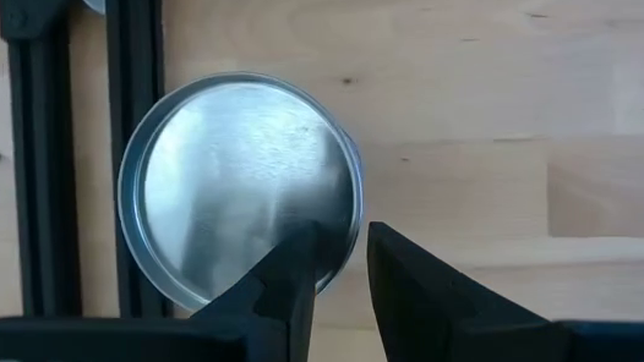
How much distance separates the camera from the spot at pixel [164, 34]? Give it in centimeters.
19.5 centimetres
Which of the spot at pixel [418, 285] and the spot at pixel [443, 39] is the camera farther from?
The spot at pixel [443, 39]
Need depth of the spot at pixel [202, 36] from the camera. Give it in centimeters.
19.4 centimetres
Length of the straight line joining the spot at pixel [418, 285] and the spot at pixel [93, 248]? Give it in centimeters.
18.5 centimetres
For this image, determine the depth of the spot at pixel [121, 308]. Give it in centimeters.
19.1 centimetres
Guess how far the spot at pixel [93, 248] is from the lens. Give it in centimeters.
19.7 centimetres
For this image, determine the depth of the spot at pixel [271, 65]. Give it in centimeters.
19.3 centimetres
